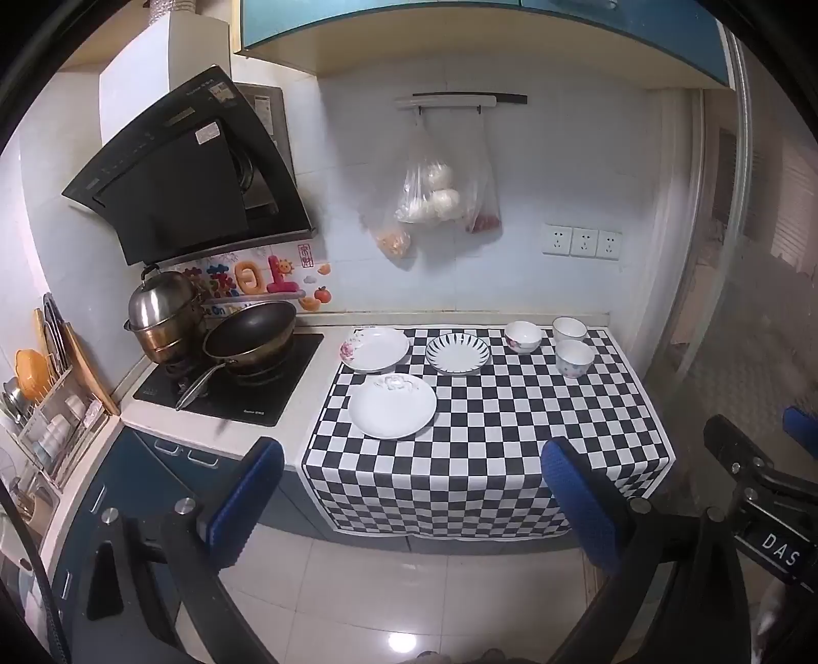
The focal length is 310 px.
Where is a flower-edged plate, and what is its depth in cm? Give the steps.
Location: (375, 349)
Opposite edges: (340, 350), (407, 350)
Span in pixels = 407 − 340 = 67 px
True span ≈ 20.3 cm
Distance from the camera = focal length × true span ÷ span in pixels = 310 × 20.3 ÷ 67 = 93.9 cm
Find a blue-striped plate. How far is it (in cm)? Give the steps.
Location: (458, 354)
Opposite edges: (425, 353), (490, 353)
Span in pixels = 490 − 425 = 65 px
True span ≈ 18.8 cm
Distance from the camera = focal length × true span ÷ span in pixels = 310 × 18.8 ÷ 65 = 89.7 cm
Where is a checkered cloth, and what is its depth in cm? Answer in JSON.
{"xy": [491, 434], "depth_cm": 66.2}
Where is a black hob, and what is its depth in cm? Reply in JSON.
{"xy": [230, 383], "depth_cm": 83.0}
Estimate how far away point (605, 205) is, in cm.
69.7
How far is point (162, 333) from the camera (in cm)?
72.7
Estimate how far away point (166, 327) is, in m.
0.73
